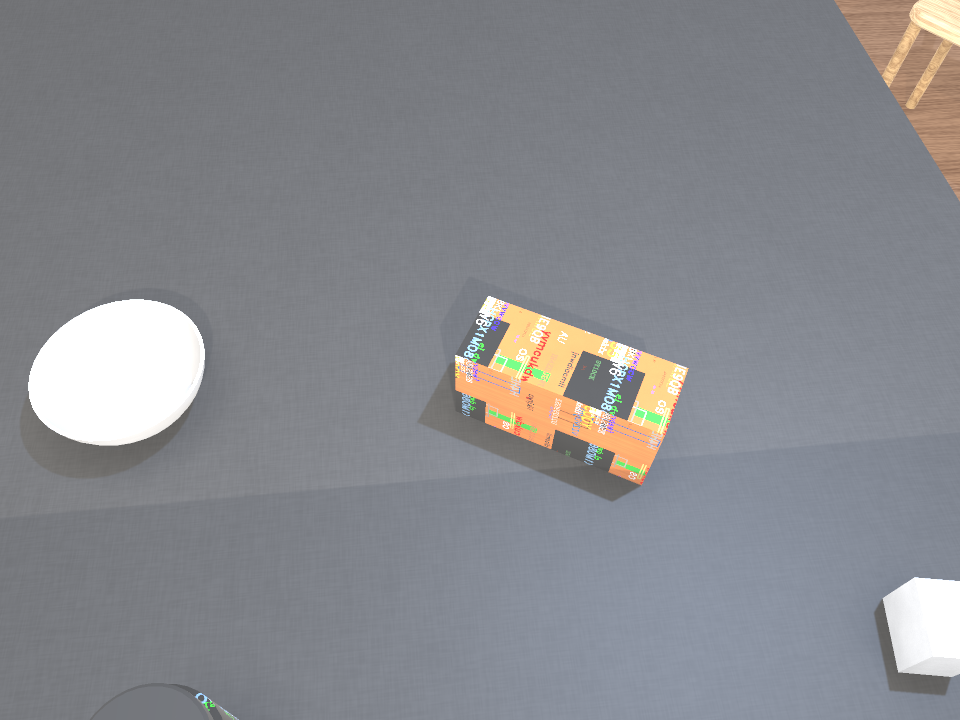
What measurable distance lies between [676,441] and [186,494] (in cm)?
40.2

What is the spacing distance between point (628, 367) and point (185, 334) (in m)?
0.373

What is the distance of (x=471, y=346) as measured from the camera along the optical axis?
0.594m

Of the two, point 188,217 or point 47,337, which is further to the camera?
point 188,217

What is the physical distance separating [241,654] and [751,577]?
38.0 cm

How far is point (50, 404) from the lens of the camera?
2.036 feet

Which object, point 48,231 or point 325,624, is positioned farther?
point 48,231

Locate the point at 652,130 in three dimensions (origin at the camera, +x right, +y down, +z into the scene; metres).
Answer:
(0.194, -0.258, 0.869)

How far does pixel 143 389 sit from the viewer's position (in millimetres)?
663

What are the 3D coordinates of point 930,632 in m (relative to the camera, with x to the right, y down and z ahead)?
(0.302, 0.182, 0.518)

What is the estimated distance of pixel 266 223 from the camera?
778mm

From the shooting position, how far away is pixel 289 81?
90.3 cm

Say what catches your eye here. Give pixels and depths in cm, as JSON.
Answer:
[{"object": "block", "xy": [925, 626], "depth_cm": 52.2}, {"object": "bowl", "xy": [118, 373], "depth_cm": 67.1}]

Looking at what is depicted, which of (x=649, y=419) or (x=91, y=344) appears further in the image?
(x=91, y=344)

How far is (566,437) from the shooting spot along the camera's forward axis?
2.027 feet

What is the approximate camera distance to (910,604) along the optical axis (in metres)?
0.542

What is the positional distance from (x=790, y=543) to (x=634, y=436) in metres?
0.157

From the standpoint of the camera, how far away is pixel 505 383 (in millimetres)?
592
